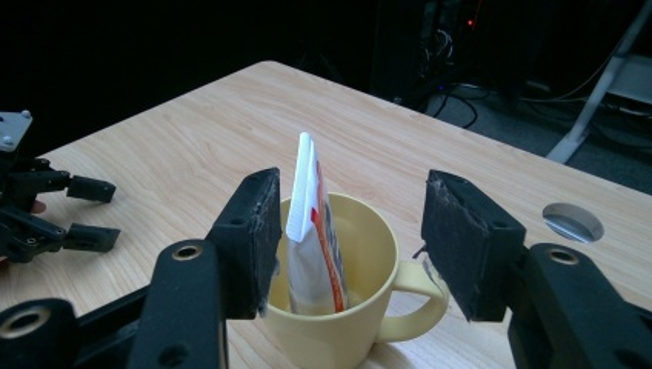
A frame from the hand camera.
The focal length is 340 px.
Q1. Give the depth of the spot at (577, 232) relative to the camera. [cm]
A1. Looks like 31.6 centimeters.

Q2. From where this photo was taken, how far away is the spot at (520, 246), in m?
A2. It's roughly 0.072 meters from the lens.

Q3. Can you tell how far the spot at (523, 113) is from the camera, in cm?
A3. Roughly 162.7 centimeters from the viewpoint.

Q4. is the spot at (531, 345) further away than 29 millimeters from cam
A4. Yes

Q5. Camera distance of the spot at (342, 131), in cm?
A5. Estimated at 44.6 centimeters.

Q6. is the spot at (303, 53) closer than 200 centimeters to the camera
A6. Yes

